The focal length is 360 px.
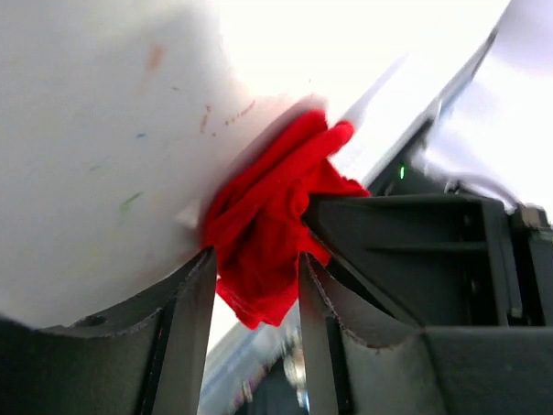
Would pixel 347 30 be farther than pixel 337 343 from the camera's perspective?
Yes

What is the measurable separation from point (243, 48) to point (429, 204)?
0.110 metres

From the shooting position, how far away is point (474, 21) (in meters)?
0.330

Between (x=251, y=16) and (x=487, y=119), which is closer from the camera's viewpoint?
(x=251, y=16)

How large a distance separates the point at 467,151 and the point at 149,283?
69.9 cm

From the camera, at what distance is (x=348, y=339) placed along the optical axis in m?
0.060

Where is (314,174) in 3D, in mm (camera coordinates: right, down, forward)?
(18, -15, 168)

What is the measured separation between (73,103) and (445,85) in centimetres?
44.8

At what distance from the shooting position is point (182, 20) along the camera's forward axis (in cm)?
7.4

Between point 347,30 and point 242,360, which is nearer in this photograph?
point 347,30

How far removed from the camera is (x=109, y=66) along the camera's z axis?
67 mm

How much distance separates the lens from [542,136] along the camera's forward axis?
0.566m

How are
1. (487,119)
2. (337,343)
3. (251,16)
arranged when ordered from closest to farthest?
(337,343), (251,16), (487,119)

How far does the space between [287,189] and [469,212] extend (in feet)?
0.265

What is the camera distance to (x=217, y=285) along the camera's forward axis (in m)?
0.164

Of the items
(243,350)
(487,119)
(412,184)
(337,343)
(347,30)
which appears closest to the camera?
(337,343)

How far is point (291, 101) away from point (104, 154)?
0.252 feet

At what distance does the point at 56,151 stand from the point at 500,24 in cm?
61.5

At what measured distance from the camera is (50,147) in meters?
0.067

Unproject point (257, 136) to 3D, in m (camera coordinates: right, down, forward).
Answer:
(-0.007, -0.026, 0.131)

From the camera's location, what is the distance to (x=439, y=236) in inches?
6.15

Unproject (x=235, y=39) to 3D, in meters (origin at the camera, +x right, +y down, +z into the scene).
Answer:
(-0.010, -0.042, 0.091)

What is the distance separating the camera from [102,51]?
2.52 inches
